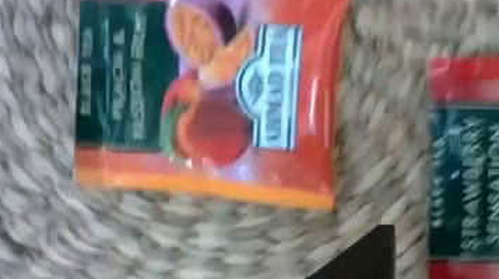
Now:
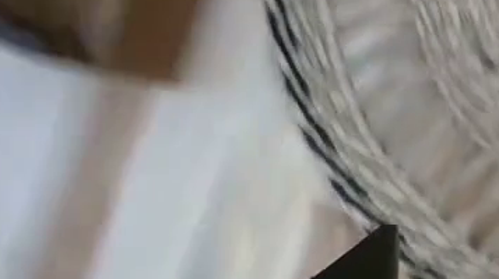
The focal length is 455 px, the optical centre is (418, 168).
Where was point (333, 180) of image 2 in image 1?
out of view
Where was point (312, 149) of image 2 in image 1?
out of view
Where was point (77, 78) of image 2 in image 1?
out of view
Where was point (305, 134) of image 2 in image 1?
out of view
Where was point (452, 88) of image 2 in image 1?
out of view
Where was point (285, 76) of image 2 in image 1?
out of view
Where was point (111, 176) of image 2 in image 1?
out of view
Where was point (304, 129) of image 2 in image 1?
out of view
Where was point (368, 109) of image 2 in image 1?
out of view
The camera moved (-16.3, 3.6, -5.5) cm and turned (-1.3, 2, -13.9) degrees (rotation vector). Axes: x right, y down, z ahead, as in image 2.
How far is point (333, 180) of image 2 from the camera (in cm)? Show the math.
Same point in image 1: out of view, so can't triangulate
Depth by eye ~ 20.3 cm
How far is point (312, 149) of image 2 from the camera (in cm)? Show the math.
Same point in image 1: out of view, so can't triangulate
Depth by eye ~ 20.3 cm
